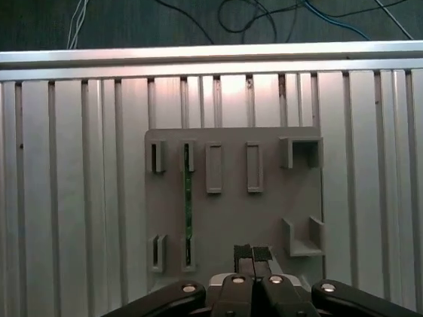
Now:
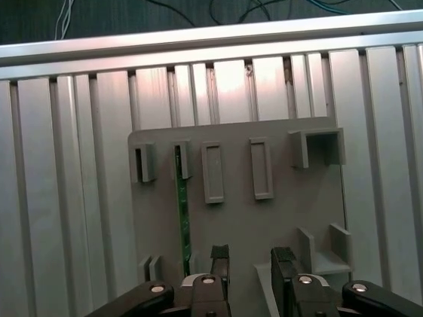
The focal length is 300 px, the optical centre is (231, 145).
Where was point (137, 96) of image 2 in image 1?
[154, 99]
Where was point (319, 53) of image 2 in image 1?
[309, 72]
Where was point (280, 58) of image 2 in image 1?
[276, 75]
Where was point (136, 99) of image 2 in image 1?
[153, 102]
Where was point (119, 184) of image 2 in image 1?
[135, 173]
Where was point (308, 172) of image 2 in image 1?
[293, 171]
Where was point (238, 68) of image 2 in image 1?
[240, 81]
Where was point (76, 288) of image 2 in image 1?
[94, 257]
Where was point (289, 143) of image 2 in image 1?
[279, 147]
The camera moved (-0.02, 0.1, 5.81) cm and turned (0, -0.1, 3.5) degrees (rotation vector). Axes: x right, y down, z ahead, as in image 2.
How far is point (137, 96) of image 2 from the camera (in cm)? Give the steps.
Same point in image 1: (154, 99)
Lens distortion: small
With the camera's turn undone = (154, 99) rotated by (0, 0.1, -3.5) degrees = (152, 104)
Shift in x = 152 - 137 = 15 px
Pixels from centre = 152 - 231 = -79 px
Depth = (focal length * move right - pixels from centre * move ahead) / shift = (300 * (-0.02) - (-79) * 5.81) / 15 = (-6 - (-458.99)) / 15 = 452.99 / 15 = 30.2 cm
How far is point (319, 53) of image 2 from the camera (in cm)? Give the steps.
Same point in image 1: (309, 72)
Lens distortion: small
With the camera's turn undone = (309, 72) rotated by (0, 0.1, -3.5) degrees = (305, 67)
Shift in x = 305 - 319 = -14 px
Pixels from centre = 305 - 231 = 74 px
Depth = (focal length * move right - pixels from centre * move ahead) / shift = (300 * (-0.02) - 74 * 5.81) / (-14) = (-6 - 429.94) / (-14) = -435.94 / (-14) = 31.1 cm
